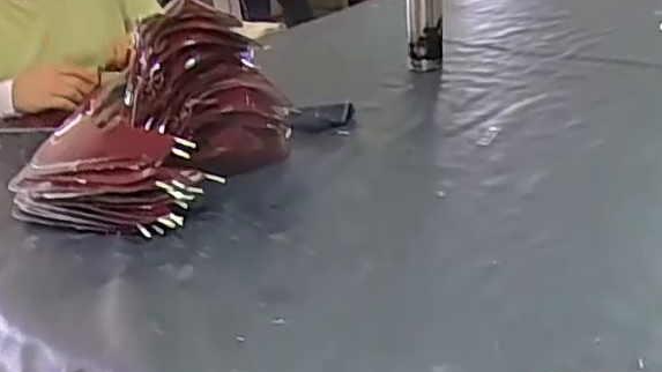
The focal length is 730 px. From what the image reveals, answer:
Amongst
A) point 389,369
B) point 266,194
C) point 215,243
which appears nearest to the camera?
point 389,369

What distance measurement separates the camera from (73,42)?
4.787 ft

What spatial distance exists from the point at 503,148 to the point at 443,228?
23.3 cm

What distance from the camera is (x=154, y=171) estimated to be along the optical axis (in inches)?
32.70

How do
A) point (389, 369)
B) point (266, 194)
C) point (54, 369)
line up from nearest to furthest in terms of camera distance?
point (389, 369) < point (54, 369) < point (266, 194)

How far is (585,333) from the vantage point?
0.623 m

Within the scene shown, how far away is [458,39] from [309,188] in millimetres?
640

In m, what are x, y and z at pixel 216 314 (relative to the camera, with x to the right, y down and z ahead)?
(-0.107, 0.121, 0.685)

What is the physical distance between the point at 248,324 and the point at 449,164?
38.0cm

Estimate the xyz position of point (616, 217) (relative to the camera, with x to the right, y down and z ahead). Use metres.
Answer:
(0.303, 0.034, 0.771)

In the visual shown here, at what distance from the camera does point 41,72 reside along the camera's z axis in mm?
1213

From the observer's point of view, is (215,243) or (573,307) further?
(215,243)

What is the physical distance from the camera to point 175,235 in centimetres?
82.0

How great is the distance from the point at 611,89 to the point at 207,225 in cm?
69.0

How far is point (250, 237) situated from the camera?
32.20 inches

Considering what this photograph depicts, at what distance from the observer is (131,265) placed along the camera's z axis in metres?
0.778

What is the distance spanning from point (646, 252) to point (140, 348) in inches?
19.49

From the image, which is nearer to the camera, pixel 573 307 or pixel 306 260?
pixel 573 307

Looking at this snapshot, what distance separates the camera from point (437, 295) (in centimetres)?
67.4

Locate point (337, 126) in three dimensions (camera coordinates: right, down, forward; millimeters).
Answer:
(10, -88, 1081)

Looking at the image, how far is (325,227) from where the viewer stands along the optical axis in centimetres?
81.9
